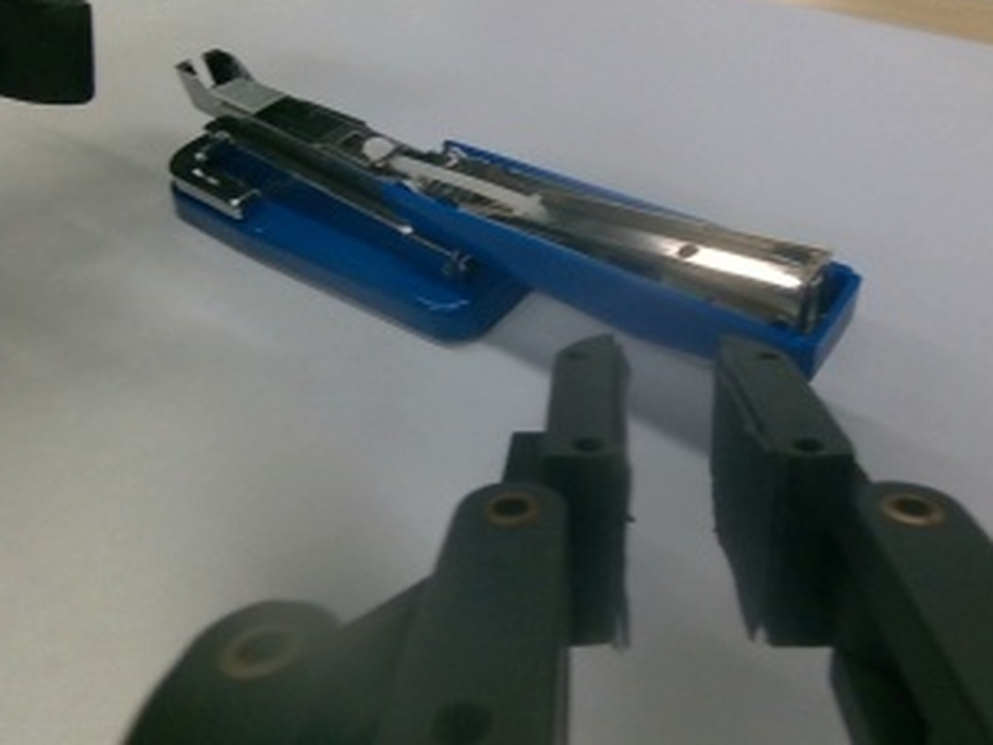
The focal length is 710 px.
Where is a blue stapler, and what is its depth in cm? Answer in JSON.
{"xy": [429, 233], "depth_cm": 17.7}
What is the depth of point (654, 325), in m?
0.14
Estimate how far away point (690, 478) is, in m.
0.15
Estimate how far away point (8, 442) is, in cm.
16.9
